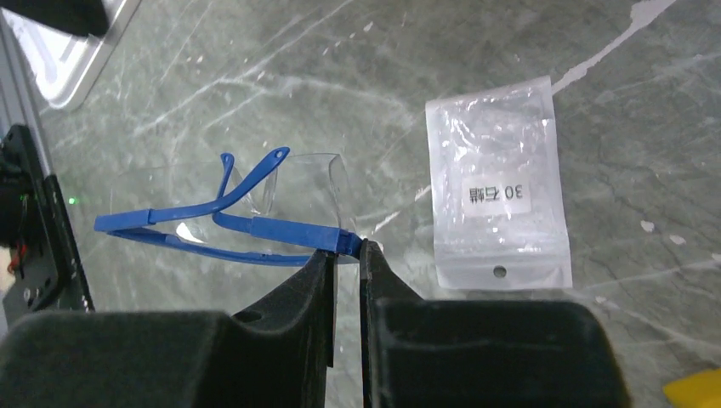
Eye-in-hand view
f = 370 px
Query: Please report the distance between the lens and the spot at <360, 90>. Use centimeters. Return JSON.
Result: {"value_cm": 21.5}
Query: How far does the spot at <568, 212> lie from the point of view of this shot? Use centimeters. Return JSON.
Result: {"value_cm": 16.2}
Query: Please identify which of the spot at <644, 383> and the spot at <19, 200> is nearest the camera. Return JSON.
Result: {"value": "spot at <644, 383>"}
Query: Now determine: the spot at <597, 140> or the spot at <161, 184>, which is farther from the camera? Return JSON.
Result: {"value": "spot at <161, 184>"}
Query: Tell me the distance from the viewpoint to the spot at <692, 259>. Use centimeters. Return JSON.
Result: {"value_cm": 14.2}
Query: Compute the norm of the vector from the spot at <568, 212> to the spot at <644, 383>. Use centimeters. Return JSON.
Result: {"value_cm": 7.3}
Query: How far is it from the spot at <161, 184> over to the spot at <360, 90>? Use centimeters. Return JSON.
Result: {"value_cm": 18.2}
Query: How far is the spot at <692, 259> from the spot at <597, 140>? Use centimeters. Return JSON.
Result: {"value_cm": 5.8}
